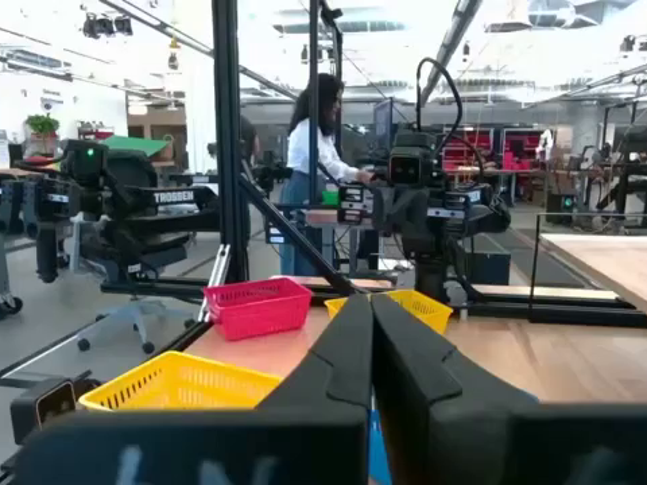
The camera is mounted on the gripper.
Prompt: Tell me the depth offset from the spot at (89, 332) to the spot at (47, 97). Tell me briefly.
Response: Relative to the spot at (89, 332), the spot at (47, 97) is further back by 5.0 feet.

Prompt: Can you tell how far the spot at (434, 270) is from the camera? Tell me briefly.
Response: The z-distance from the camera to the spot at (434, 270) is 2.4 feet.

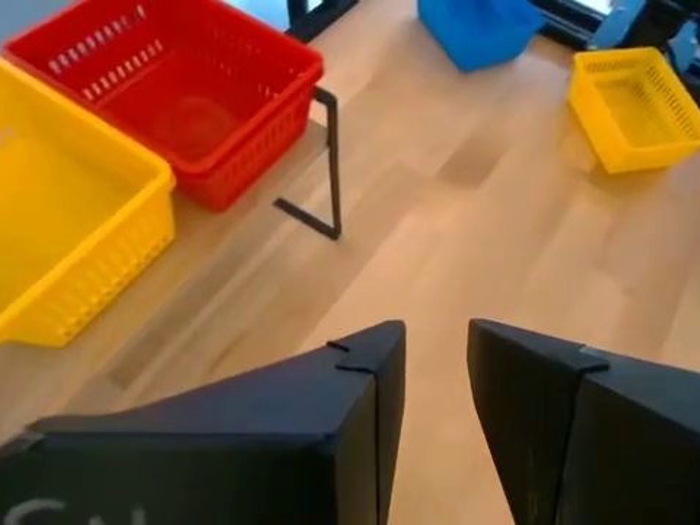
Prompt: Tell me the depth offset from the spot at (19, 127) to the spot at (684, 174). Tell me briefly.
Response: Relative to the spot at (19, 127), the spot at (684, 174) is further back by 0.7 feet.

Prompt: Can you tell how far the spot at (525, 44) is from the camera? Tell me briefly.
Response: The z-distance from the camera to the spot at (525, 44) is 1.9 feet.

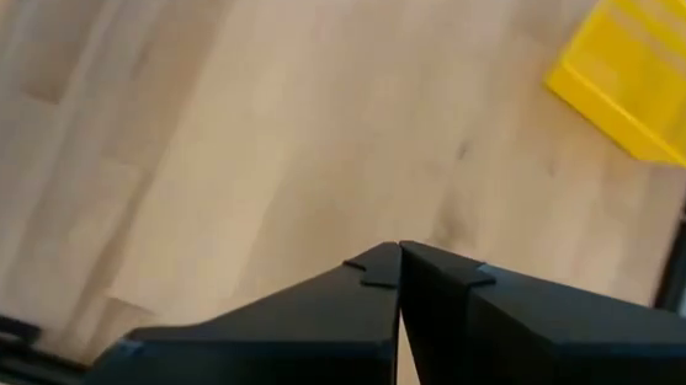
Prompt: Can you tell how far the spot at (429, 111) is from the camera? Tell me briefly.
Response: The z-distance from the camera to the spot at (429, 111) is 1.2 feet.

